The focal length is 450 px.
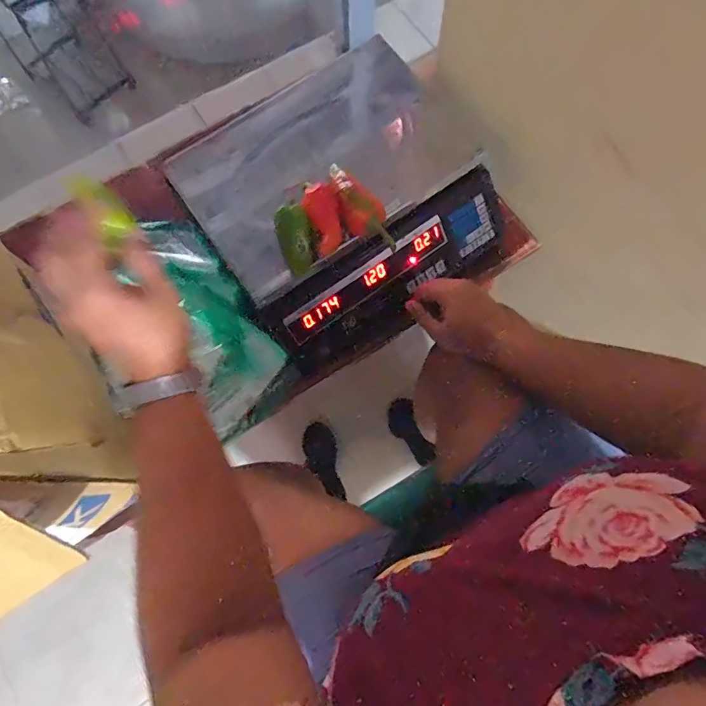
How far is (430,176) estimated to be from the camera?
561 mm

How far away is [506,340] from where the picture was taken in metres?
0.480

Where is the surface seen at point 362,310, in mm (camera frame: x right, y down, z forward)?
(13, -56, 595)

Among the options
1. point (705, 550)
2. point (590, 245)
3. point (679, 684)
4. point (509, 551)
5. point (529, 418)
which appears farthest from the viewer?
point (590, 245)

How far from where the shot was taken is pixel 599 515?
23.4 cm

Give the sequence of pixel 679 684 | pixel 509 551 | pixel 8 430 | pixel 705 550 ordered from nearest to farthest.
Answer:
pixel 679 684
pixel 705 550
pixel 509 551
pixel 8 430

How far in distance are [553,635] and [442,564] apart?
0.078m

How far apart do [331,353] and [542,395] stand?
0.270 meters

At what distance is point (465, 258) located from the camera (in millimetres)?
597

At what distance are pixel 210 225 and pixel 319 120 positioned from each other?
19.2 centimetres

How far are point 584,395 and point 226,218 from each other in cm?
42.8

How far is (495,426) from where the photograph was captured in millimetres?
486

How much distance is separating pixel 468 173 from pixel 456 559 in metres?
0.459

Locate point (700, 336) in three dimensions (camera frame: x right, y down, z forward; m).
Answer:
(0.385, -0.018, 0.493)

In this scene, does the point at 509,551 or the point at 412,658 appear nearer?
the point at 412,658

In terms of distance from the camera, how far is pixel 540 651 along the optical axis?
185 millimetres

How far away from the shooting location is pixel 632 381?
15.54 inches

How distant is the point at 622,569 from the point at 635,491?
0.154 feet

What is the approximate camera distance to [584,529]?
9.15 inches

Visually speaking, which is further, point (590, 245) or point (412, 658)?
point (590, 245)

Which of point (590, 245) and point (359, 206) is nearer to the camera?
point (359, 206)

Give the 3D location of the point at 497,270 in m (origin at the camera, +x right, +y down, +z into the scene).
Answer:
(0.202, -0.115, 0.622)

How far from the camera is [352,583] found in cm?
43.2
